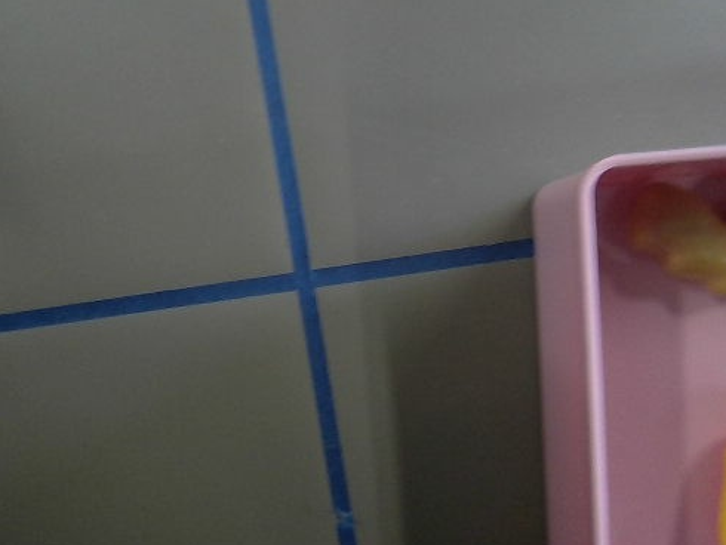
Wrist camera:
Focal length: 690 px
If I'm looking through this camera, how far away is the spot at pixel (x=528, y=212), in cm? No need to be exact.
Maybe 36 centimetres.
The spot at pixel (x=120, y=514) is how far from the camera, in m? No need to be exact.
Roughly 0.37 metres.
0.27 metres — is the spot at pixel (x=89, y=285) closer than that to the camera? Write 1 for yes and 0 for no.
0
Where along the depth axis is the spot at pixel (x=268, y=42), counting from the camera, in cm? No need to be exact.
I'd say 35 centimetres.
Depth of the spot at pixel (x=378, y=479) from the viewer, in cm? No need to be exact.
Looks like 38 centimetres.
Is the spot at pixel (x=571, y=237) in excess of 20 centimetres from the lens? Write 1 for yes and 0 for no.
1
